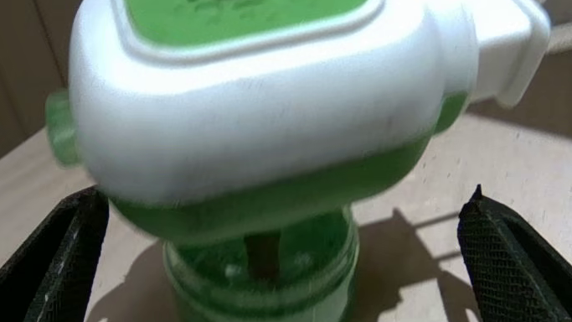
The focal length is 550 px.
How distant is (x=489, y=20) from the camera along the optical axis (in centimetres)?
10.0

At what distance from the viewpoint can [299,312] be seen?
0.364 feet

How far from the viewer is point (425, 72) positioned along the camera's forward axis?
0.278 feet

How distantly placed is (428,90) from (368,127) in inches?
0.44

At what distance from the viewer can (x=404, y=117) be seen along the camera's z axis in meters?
0.084

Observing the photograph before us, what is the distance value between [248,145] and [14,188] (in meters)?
0.134

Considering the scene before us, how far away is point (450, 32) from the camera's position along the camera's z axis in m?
0.091

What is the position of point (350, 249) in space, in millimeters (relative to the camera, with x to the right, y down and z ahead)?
(14, 19, 116)

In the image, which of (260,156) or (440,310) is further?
(440,310)

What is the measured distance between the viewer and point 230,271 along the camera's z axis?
0.108 meters

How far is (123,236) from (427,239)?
89 mm

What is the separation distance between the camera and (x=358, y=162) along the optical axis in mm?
85

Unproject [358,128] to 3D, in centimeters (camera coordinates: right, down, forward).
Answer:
(1.0, -0.4, 8.2)

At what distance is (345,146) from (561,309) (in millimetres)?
45

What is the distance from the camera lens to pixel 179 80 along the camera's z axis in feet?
0.246

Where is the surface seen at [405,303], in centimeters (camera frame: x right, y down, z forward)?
(3.1, 3.6, 13.9)

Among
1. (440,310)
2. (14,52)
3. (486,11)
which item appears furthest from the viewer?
(14,52)

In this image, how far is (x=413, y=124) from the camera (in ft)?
0.281

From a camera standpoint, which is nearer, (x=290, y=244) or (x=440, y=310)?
(x=290, y=244)

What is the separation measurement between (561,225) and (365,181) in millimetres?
97

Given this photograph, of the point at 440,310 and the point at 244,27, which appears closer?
the point at 244,27

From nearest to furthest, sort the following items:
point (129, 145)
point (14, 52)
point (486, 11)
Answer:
point (129, 145) → point (486, 11) → point (14, 52)

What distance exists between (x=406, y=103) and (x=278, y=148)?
2.1cm
